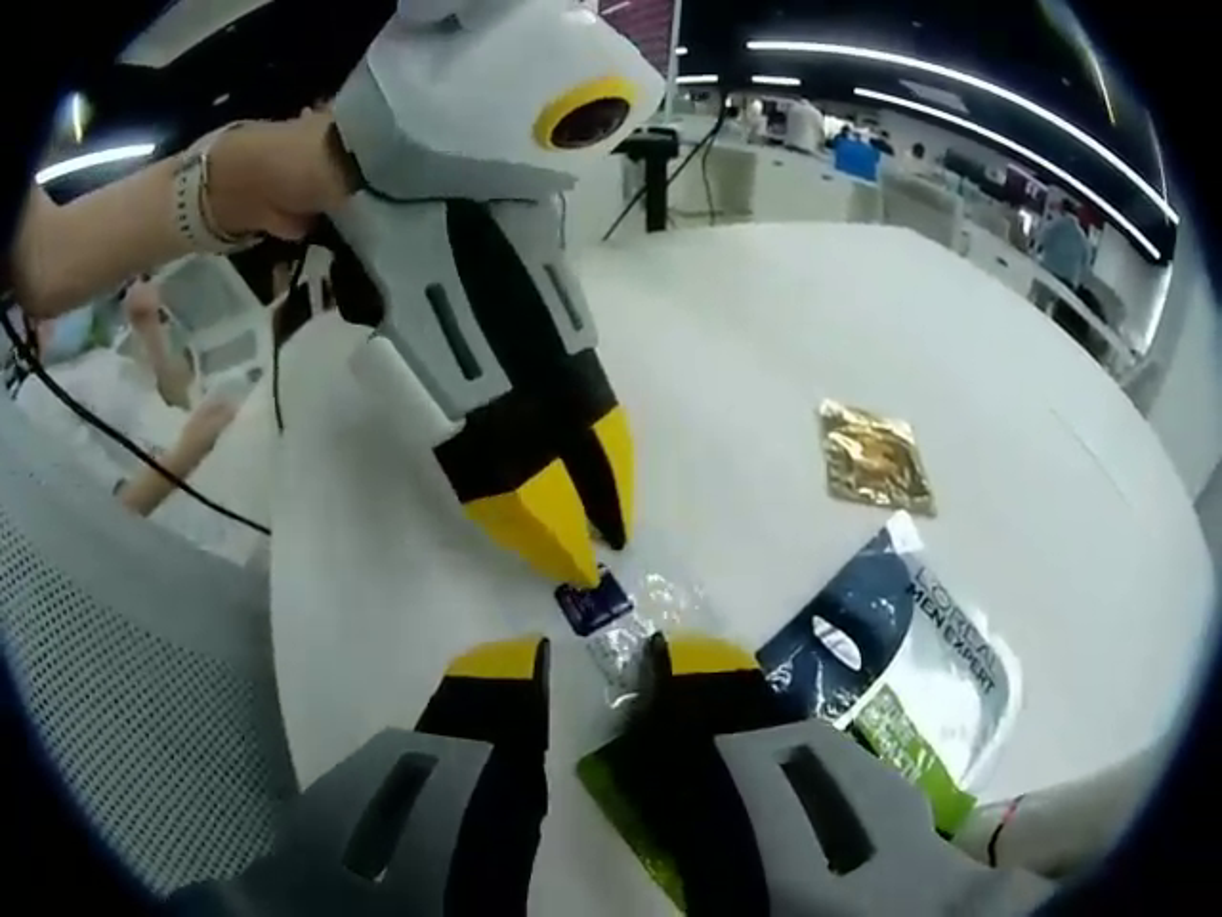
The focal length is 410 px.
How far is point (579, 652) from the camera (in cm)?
12.2
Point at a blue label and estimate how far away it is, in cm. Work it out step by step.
Position in the image: (600, 610)
Opposite edges: (564, 616), (619, 585)
Size in the image = √((619 − 564)² + (616 − 585)²) = 63 px
Actual size ≈ 2.2 cm
Distance = focal length × actual size ÷ size in the image = 410 × 2.2 ÷ 63 = 14.3 cm
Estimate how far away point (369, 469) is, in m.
0.183
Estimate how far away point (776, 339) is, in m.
0.249
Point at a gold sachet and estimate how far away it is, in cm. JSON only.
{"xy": [873, 459], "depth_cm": 17.2}
